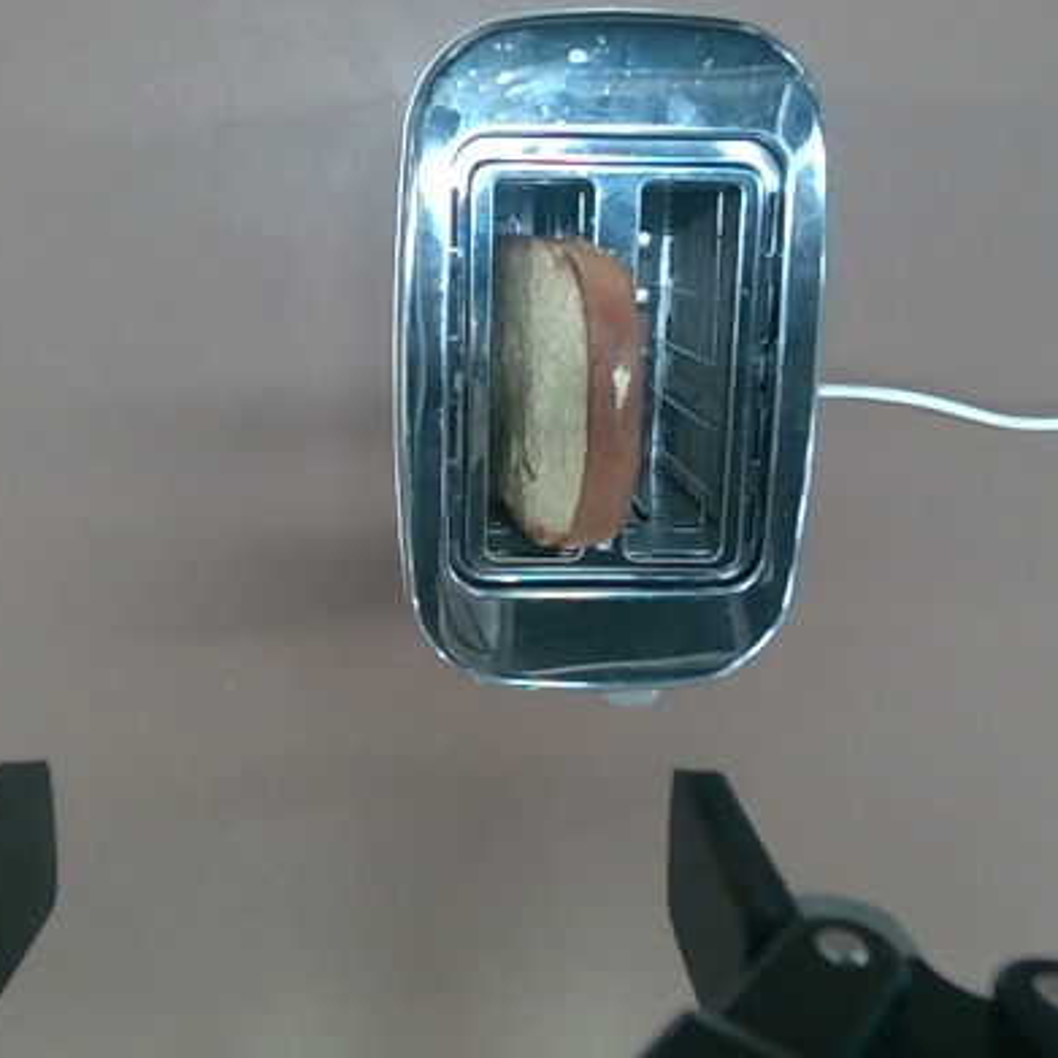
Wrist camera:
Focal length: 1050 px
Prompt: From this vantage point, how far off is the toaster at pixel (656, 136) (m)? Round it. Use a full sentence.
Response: The toaster at pixel (656, 136) sits 0.36 metres from the camera.

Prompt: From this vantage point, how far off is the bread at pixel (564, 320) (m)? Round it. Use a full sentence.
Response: The bread at pixel (564, 320) sits 0.35 metres from the camera.

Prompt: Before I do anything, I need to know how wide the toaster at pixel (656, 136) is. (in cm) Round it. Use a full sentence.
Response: The span of the toaster at pixel (656, 136) from edge to edge is 15 centimetres.

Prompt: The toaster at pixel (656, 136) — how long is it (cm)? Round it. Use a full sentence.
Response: The maximum extent of the toaster at pixel (656, 136) is roughly 25 centimetres.

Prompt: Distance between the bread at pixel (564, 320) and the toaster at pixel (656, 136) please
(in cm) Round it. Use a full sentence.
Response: Measured point to point, the bread at pixel (564, 320) and the toaster at pixel (656, 136) are 7 centimetres apart.

